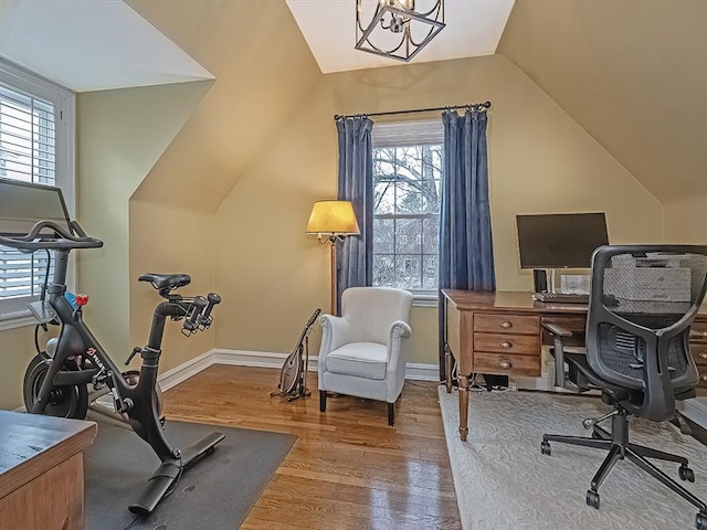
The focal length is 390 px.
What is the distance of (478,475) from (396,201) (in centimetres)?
242

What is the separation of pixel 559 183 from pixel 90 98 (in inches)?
148

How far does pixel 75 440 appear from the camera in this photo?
0.56 metres

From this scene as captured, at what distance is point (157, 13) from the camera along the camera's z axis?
2006 mm

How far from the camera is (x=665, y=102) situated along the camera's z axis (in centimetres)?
226

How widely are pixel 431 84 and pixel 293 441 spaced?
3.09 m

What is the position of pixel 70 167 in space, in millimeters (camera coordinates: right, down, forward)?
(-2091, -722, 2873)

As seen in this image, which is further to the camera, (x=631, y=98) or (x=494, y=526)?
(x=631, y=98)

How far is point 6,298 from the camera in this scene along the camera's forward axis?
245 cm

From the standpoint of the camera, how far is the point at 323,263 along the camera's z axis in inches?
147

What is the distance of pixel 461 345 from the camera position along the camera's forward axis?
7.79ft

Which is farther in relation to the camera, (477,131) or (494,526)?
(477,131)

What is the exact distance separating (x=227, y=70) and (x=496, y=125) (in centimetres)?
224

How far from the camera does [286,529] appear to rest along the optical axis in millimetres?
1656

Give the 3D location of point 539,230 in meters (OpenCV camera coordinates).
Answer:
(1.38, -0.26, 2.88)

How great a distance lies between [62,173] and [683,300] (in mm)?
3874

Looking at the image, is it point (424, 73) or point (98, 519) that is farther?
point (424, 73)

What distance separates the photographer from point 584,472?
2037 millimetres

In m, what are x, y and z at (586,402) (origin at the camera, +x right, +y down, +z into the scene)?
(1.78, 1.05, 2.97)

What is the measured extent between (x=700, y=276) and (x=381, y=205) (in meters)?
2.45

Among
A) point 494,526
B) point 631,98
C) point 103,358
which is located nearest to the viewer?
point 494,526

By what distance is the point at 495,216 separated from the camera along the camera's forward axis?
3.41 m

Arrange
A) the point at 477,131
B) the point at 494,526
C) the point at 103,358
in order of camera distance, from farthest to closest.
the point at 477,131
the point at 103,358
the point at 494,526
